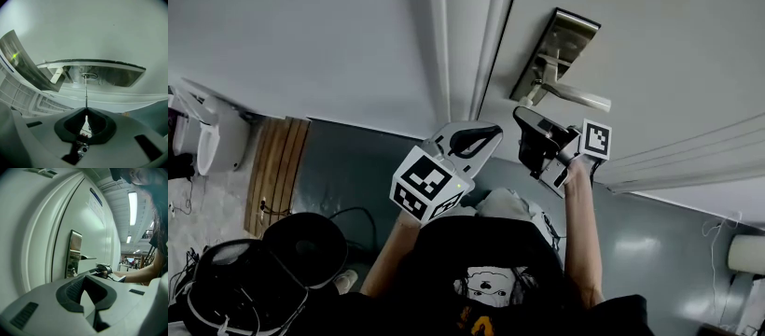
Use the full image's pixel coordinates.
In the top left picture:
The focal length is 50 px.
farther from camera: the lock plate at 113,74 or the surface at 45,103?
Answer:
the surface at 45,103
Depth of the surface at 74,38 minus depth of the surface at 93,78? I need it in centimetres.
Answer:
-5.1 centimeters
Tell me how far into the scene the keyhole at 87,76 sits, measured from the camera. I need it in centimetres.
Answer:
10.9 centimeters
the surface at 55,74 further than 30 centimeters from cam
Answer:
nope
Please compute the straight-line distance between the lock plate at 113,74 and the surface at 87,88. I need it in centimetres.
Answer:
11.4 centimeters
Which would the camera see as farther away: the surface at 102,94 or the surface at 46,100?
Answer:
the surface at 46,100
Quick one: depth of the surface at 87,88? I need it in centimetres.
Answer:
19.0 centimeters
